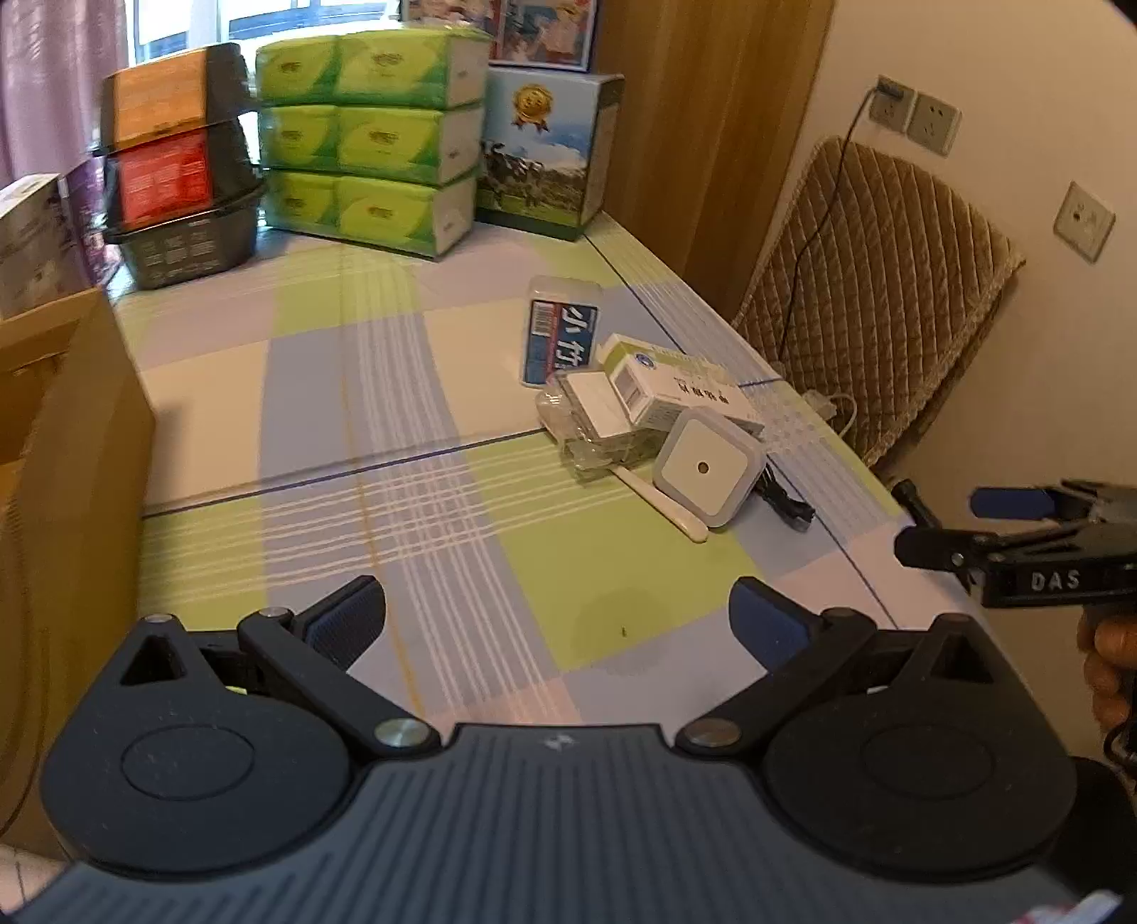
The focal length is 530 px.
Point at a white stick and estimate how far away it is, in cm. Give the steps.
Location: (693, 527)
Edge pixels: (620, 465), (707, 539)
Size in pixels = √((707 - 620)² + (539 - 465)²) = 114 px
Real size ≈ 8.0 cm
Depth = focal length · real size / size in pixels = 530 · 8.0 / 114 = 37.2 cm
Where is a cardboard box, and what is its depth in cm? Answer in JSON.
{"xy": [551, 126], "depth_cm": 51.5}
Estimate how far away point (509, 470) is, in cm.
36.1
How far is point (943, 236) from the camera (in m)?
0.599
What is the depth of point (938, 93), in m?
0.540
